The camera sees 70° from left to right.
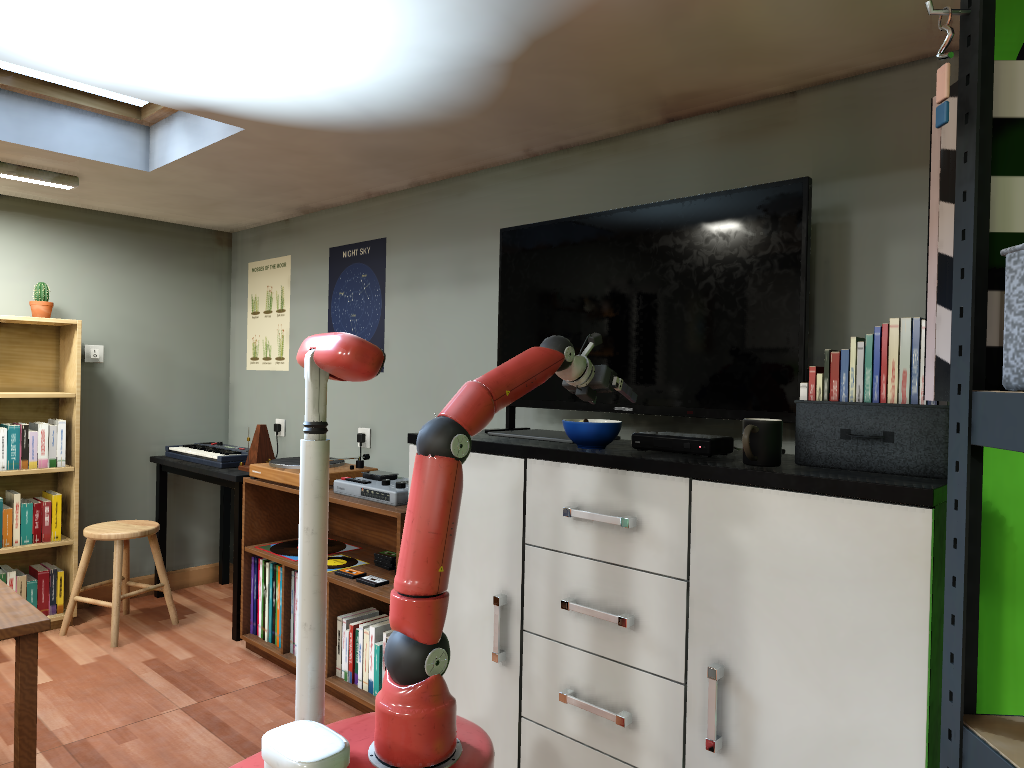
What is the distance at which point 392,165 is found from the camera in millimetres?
2598

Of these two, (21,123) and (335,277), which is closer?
(21,123)

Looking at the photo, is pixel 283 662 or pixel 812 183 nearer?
pixel 812 183

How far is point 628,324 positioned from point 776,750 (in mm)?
1050

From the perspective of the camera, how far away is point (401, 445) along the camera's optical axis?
2.930 metres

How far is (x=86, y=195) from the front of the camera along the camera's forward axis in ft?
10.329

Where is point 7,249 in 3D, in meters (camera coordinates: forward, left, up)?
(3.180, 2.210, 0.589)

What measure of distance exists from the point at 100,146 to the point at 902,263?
2638 millimetres

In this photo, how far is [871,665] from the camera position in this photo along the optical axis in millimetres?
1288

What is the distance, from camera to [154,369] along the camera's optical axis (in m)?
3.646

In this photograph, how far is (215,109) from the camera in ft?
6.823

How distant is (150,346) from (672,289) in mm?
2834

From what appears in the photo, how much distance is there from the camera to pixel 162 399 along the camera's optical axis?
3.677m

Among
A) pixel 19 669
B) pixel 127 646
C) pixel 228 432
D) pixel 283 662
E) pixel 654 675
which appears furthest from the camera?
pixel 228 432

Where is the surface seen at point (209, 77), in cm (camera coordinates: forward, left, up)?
(185.4, 77.2, 78.3)

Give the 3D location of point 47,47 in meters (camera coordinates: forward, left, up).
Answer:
(1.700, 1.088, 0.788)

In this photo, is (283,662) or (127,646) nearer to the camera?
(283,662)

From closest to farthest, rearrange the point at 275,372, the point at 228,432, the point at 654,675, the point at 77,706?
the point at 654,675 < the point at 77,706 < the point at 275,372 < the point at 228,432

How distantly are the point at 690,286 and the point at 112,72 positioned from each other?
1.558 meters

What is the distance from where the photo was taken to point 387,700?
1.255 metres

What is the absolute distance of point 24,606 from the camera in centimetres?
191.2

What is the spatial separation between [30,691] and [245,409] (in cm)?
210.8

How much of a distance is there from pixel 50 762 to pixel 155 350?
81.15 inches
